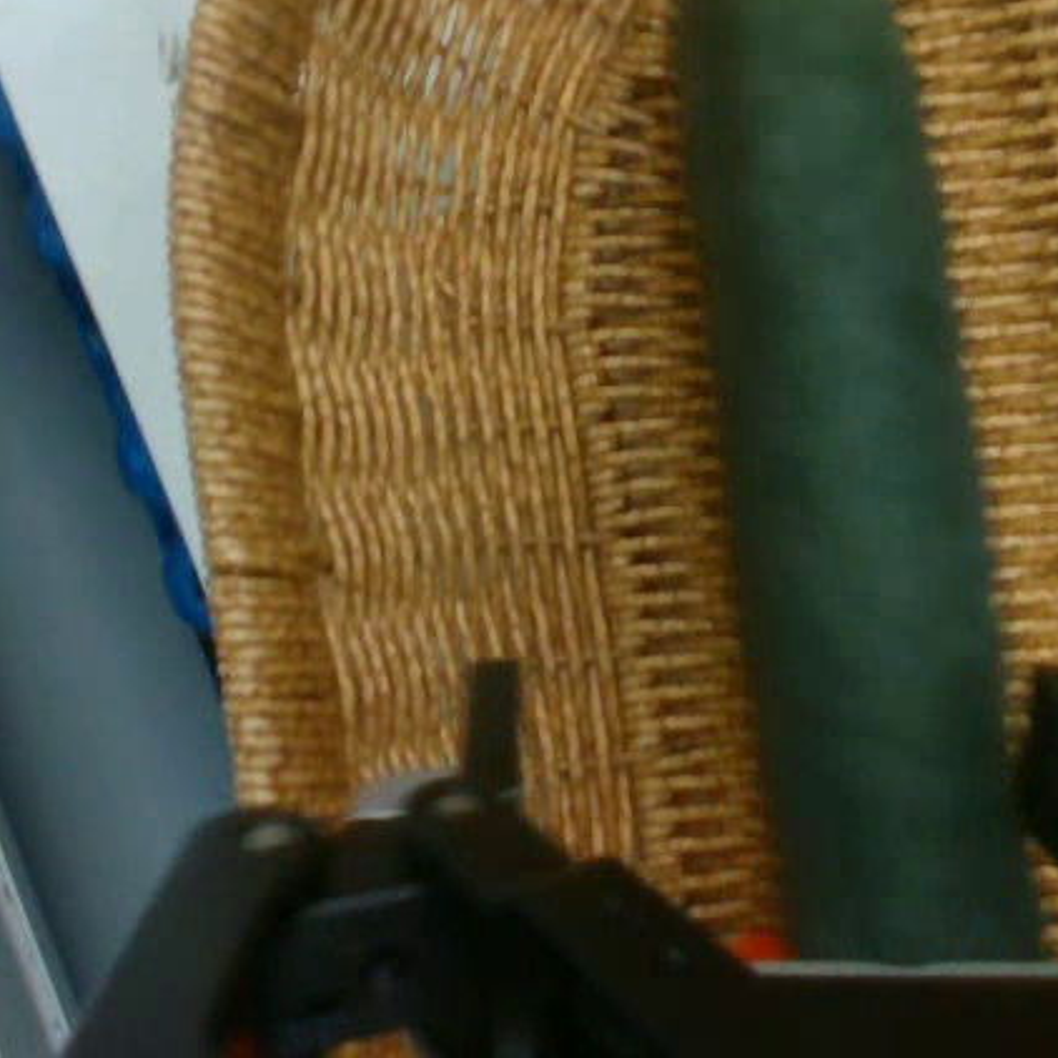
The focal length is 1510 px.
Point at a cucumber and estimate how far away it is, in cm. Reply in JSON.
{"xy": [816, 206], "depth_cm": 23.5}
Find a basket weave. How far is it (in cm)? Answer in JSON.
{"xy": [437, 294], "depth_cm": 27.1}
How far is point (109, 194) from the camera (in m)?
0.333
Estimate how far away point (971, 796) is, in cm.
21.9
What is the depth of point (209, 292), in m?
0.239
